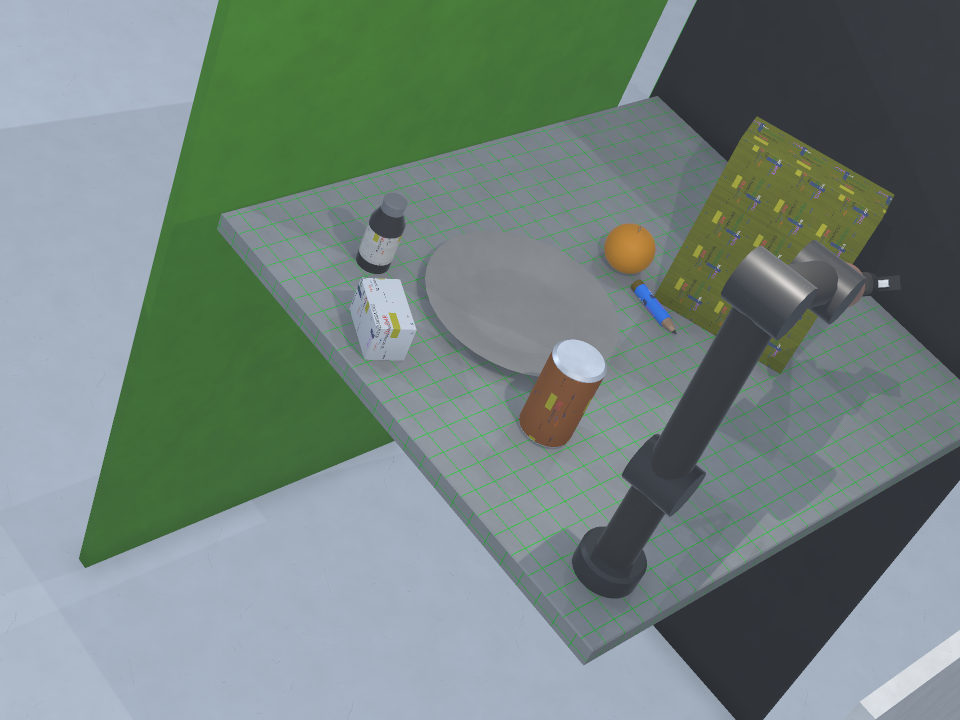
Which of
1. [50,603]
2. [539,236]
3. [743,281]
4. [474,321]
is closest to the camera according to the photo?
[743,281]

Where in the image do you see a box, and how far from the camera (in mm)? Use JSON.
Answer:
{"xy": [382, 319], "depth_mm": 1857}

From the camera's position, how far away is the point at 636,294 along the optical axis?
2122 mm

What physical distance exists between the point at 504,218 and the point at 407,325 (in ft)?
1.131

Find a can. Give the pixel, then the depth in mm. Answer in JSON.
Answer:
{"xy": [562, 393], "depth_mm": 1813}

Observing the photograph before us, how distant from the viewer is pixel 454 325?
194.9cm

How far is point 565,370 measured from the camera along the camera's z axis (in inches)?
70.75

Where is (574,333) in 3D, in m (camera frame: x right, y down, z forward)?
(0.119, -0.033, 2.027)

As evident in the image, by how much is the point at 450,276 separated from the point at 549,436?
275 mm

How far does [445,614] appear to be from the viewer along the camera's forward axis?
271.2 cm

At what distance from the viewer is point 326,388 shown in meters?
2.634

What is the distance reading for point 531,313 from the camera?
6.655 ft

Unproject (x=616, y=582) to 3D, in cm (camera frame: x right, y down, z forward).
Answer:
(14.6, 23.8, 172.4)

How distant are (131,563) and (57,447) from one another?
25.9 centimetres

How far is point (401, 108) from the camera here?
7.194 ft

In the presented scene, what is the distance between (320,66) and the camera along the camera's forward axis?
2.011 metres

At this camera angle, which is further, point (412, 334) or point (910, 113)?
point (910, 113)

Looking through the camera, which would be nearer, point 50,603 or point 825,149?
point 825,149

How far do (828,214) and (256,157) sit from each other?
722 millimetres
